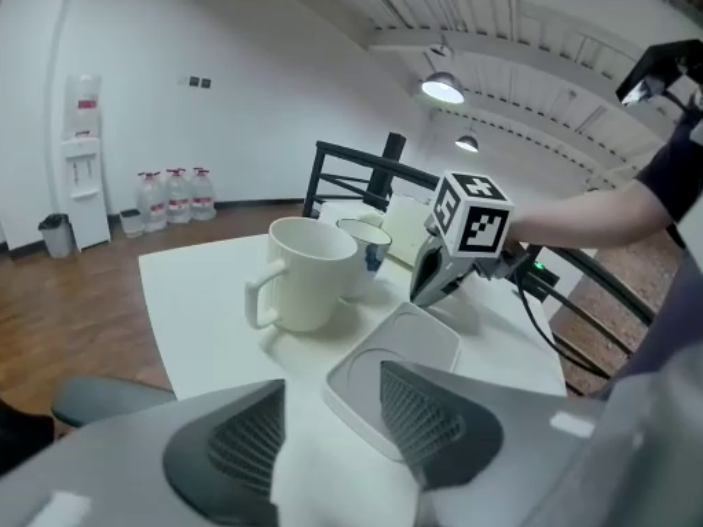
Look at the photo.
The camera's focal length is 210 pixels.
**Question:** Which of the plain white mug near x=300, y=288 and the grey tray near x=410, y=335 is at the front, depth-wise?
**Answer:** plain white mug

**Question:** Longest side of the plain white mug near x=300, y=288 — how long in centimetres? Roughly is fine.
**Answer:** 11

